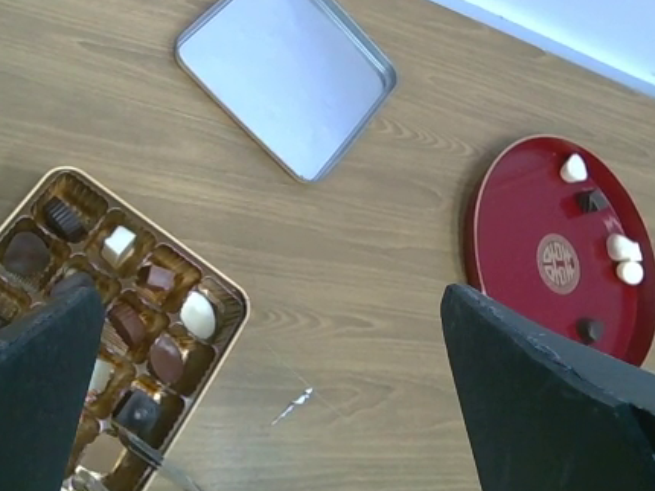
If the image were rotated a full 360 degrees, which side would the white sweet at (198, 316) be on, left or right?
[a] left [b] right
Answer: [a] left
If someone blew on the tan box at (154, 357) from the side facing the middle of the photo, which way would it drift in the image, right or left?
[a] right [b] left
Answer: [b] left
